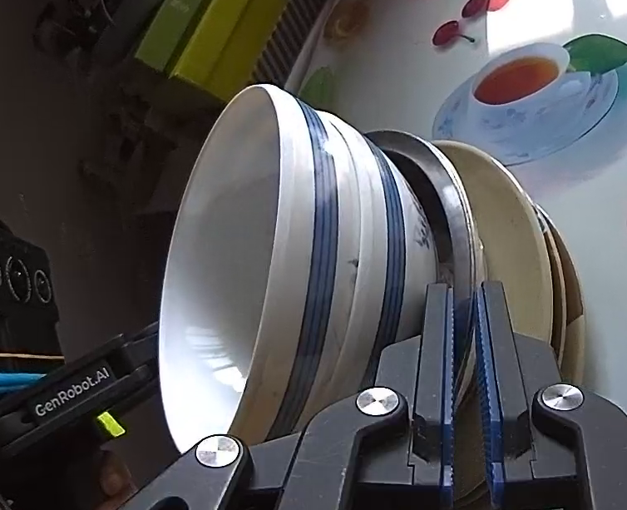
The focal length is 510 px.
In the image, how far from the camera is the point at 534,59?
215mm

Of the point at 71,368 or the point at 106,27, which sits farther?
the point at 106,27

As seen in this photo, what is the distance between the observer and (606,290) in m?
0.156

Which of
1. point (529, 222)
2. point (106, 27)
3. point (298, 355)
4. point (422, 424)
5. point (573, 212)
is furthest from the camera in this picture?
point (106, 27)

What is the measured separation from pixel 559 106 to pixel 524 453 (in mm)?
173

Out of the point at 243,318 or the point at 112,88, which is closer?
the point at 243,318

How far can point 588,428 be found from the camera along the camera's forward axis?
6.7 cm

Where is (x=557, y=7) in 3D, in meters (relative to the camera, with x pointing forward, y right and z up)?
(0.211, 0.118, 0.122)

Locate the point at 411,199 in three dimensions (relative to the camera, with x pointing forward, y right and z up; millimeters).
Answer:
(141, 27, 16)

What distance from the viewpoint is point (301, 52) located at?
50.6 cm

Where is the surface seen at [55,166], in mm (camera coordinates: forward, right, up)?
(1014, -578, 160)

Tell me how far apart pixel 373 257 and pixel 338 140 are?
3.2 cm

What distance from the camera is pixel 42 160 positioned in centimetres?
99.9

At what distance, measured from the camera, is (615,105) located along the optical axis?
0.169m

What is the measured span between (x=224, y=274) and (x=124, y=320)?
101.0 centimetres

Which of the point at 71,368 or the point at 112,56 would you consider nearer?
the point at 71,368

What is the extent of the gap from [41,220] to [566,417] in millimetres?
1134

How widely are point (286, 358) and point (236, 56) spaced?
0.474m

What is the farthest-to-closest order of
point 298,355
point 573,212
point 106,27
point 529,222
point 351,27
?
point 106,27 → point 351,27 → point 573,212 → point 529,222 → point 298,355

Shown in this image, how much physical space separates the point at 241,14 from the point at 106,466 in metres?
0.460

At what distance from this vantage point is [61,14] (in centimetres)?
94.3

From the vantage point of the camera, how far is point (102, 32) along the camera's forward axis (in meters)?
0.534

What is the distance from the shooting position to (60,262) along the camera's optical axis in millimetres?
1025
